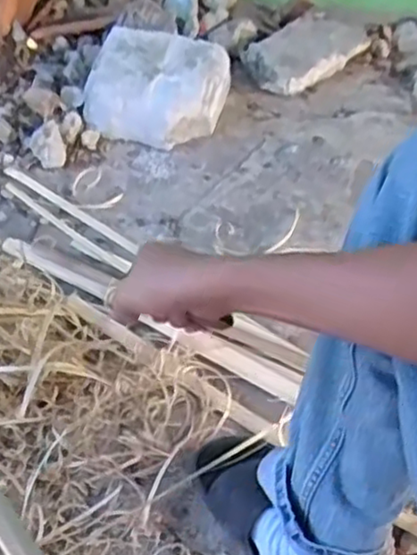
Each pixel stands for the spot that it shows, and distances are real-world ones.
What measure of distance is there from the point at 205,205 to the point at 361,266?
727mm

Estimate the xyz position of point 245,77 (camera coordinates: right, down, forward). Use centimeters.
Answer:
(6.7, -37.4, 137.0)

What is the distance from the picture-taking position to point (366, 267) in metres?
0.455

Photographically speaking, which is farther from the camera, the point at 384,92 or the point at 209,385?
the point at 384,92

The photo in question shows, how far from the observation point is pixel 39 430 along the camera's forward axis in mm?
838

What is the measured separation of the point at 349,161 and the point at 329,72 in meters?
0.245

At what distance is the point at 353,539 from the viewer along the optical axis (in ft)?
1.988

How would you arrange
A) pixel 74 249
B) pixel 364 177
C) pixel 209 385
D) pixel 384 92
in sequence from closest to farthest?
pixel 209 385 < pixel 74 249 < pixel 364 177 < pixel 384 92

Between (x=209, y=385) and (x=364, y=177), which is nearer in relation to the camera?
(x=209, y=385)

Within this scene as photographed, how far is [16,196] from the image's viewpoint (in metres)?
1.135

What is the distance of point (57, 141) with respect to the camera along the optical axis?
1.228m

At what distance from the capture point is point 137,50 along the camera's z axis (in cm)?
129.3

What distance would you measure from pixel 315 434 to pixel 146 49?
35.72 inches

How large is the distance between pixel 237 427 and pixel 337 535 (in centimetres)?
26.1

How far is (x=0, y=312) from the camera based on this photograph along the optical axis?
865mm

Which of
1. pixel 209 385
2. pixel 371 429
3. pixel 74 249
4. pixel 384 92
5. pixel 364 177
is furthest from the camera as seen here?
pixel 384 92

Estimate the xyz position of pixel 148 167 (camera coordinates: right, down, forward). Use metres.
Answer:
(-0.109, -0.189, 1.237)

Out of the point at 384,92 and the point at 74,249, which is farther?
the point at 384,92

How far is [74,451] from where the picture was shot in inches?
31.90

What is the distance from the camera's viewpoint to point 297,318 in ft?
1.603

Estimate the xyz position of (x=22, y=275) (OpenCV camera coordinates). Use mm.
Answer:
(-275, 0, 992)

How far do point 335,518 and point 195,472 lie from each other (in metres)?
0.228

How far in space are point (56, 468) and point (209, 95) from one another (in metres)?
0.741
